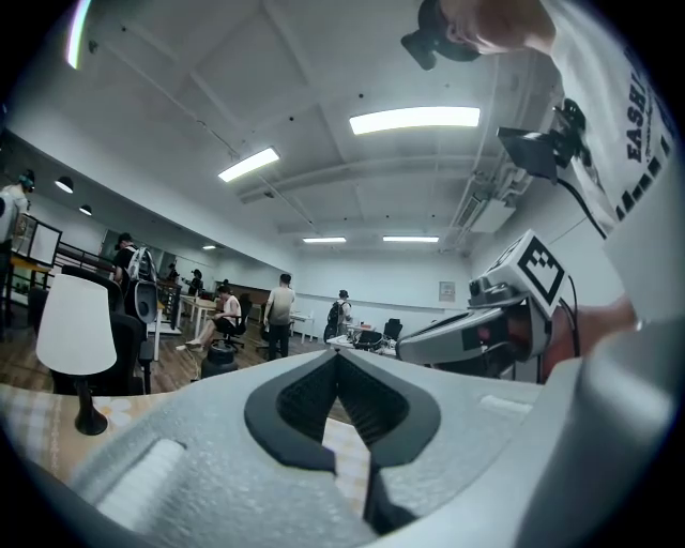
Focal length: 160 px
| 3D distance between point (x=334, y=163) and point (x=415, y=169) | 1.4 meters |
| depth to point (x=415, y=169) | 2.2 meters |
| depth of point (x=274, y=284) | 5.3 meters |
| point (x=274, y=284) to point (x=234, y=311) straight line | 2.8 meters |
